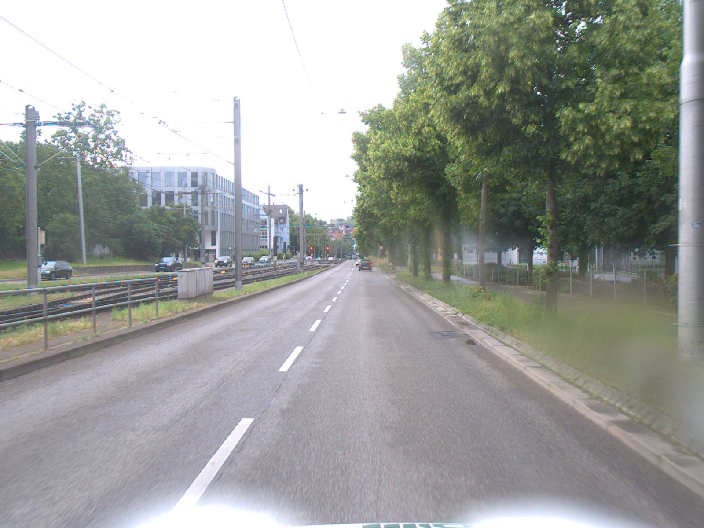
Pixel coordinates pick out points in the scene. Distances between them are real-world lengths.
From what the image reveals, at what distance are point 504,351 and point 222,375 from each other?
4614mm

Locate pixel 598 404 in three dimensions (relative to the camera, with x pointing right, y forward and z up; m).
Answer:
(2.52, 7.18, -1.37)

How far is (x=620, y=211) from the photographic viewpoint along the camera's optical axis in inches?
861

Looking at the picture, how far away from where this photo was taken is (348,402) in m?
7.82

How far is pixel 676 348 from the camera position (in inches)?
406

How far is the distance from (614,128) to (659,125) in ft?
2.52

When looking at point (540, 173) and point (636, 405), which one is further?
point (540, 173)

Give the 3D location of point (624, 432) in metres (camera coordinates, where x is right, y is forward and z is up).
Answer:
(2.43, 6.26, -1.44)

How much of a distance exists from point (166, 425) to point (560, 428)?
363 cm

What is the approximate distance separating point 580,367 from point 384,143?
22.7 m

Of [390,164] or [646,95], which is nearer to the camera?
[646,95]

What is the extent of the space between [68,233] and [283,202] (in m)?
26.1

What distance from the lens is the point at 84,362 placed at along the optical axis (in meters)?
10.7

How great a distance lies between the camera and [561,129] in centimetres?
1316

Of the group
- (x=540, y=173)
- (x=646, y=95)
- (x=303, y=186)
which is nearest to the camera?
(x=646, y=95)

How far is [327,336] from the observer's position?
14.5 m

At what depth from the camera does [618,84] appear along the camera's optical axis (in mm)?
12969

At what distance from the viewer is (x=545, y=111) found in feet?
45.5

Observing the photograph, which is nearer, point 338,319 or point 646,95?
point 646,95

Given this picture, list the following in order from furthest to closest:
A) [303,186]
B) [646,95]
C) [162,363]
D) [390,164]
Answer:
[303,186] → [390,164] → [646,95] → [162,363]

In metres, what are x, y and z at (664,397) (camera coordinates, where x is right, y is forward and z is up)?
(3.02, 6.75, -1.23)

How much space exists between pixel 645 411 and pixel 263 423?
3.57 meters

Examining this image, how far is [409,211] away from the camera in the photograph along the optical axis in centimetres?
4054
